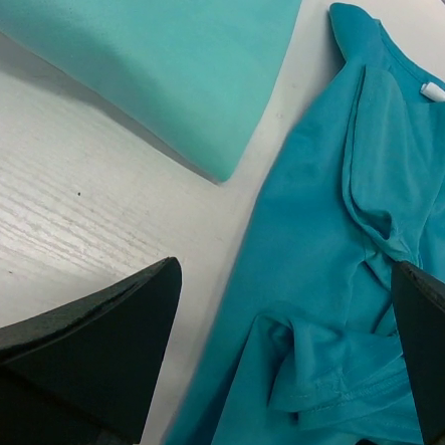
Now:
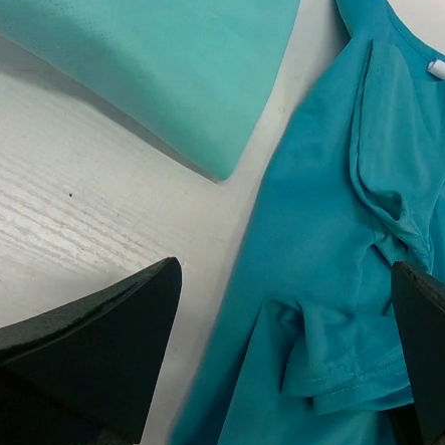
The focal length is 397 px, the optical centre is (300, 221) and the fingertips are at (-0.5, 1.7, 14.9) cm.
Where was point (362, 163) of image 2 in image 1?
[354, 183]
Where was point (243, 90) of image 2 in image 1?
[242, 101]
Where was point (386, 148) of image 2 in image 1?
[377, 168]
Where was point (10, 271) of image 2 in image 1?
[22, 265]
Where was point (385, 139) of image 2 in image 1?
[377, 159]
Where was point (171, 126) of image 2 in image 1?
[174, 129]
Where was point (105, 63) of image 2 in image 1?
[115, 71]
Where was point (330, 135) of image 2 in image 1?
[324, 155]
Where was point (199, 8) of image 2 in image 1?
[202, 21]
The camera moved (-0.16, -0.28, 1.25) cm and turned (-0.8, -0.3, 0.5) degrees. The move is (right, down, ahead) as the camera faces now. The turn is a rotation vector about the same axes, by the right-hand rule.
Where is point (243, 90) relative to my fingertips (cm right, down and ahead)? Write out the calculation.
Match in image 1: (242, 101)
Lens distortion: small
Without the rotation = (242, 101) rotated by (0.8, 0.3, -0.5) degrees = (243, 96)
Shift in y = 96 - 90 = 6 px, too small to triangulate
Depth by eye ≈ 22.5 cm
Right of the camera = (x - centre x) * depth / focal length = (243 - 300) * 22.5 / 397 = -3.2 cm
Down from the camera = (y - centre y) * depth / focal length = (90 - 221) * 22.5 / 397 = -7.4 cm
Offset = (right, down, depth) - fingertips = (-3.2, -7.4, 22.5) - (-0.5, 1.7, 14.9) = (-2.7, -9.1, 7.6) cm
Between the fingers? no
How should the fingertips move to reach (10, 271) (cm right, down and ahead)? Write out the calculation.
Match in image 1: (22, 265)
Lens distortion: small
Without the rotation = (22, 265) rotated by (0.8, 0.3, -0.5) degrees = (26, 262)
Shift in x = 26 - 10 = 16 px
Pixels from centre = 26 - 300 = -274 px
Depth = (focal length * move right - pixels from centre * move ahead) / shift = (397 * (-0.16) - (-274) * 1.25) / 16 = (-63.52 - (-342.5)) / 16 = 278.98 / 16 = 17.4 cm
Right of the camera ≈ -12.9 cm
Down from the camera ≈ 2.2 cm
Offset = (right, down, depth) - fingertips = (-12.9, 2.2, 17.4) - (-0.5, 1.7, 14.9) = (-12.4, 0.5, 2.5) cm
Between the fingers? no
